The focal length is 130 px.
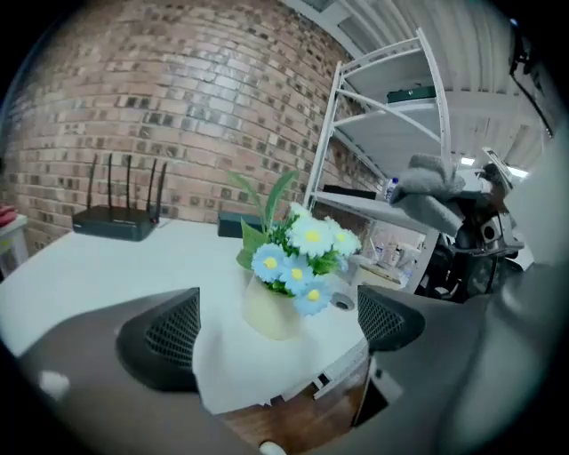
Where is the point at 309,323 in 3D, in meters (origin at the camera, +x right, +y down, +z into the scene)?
(0.045, 0.170, 0.199)

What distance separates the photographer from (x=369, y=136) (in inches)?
24.24

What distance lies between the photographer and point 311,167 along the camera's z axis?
72.8 centimetres

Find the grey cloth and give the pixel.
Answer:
(428,190)

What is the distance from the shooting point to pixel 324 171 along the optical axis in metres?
0.782

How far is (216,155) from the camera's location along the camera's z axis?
1.586 ft

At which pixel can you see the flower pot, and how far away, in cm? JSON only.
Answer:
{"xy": [269, 310], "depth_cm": 15.0}

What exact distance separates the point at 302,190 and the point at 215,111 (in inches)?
22.57

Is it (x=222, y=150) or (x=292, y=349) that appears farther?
(x=222, y=150)

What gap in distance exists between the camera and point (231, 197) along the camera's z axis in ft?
1.865

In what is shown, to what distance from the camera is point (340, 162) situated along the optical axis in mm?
824

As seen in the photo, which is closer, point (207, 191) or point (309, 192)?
point (207, 191)

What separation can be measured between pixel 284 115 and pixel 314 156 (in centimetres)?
27.4

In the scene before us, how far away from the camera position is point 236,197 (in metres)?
0.578

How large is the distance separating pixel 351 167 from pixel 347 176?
8.7 cm

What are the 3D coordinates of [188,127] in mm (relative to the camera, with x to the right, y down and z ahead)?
(-376, -382, 391)

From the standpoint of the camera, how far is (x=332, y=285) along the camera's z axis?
336mm

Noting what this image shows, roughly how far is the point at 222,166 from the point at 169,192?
0.799 feet

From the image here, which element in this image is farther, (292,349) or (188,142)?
(188,142)
